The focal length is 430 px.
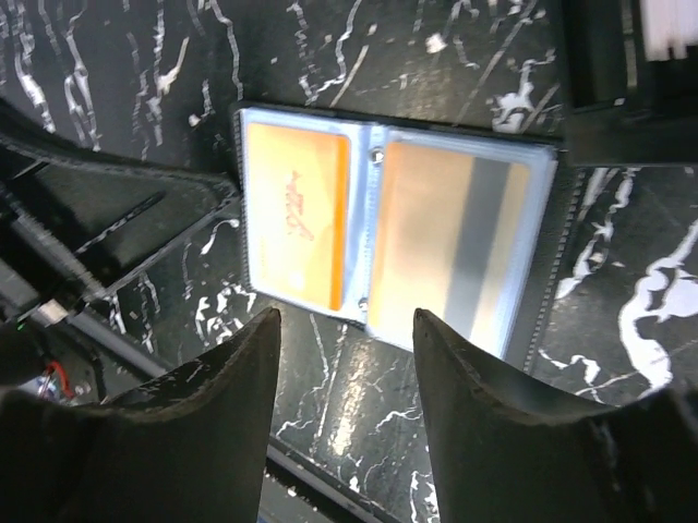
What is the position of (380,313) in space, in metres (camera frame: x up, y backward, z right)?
(-0.023, -0.208, 0.013)

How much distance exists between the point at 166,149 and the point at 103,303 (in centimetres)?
17.7

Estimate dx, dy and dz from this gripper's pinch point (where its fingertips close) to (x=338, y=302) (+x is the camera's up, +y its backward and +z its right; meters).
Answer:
(0.001, -0.068, -0.006)

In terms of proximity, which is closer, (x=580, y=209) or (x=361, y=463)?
(x=580, y=209)

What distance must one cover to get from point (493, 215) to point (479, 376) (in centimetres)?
9.4

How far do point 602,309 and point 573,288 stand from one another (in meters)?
0.013

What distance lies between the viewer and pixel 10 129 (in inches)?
6.94

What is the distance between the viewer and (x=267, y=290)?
0.238 m

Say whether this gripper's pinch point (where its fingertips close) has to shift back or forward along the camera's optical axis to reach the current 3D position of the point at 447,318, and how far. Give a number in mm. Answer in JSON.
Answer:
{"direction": "forward", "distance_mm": 44}

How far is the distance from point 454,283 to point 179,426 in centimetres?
14.3

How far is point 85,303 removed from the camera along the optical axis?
7.86 inches

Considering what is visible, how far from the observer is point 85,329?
393mm

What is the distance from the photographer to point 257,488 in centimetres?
11.2

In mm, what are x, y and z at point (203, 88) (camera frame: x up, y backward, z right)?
(90, -216, -76)

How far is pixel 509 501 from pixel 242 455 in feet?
0.191

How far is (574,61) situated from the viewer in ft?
0.352

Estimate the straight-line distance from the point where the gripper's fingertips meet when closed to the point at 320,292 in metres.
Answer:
0.070

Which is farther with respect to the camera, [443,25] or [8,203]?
[8,203]

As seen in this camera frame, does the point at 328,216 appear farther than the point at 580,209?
Yes

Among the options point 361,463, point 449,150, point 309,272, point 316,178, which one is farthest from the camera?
point 361,463

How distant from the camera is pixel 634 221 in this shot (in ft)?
0.471

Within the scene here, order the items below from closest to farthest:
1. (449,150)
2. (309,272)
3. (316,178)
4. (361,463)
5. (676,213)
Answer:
(676,213), (449,150), (316,178), (309,272), (361,463)

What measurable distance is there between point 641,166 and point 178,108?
0.218m

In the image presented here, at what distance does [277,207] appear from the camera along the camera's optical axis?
0.209 m

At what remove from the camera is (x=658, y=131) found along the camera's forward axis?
8.9 centimetres

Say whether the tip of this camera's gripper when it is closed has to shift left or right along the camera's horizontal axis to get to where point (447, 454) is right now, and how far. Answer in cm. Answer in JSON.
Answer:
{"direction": "right", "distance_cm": 2.4}

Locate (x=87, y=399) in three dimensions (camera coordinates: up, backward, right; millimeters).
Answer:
(-132, -420, -264)
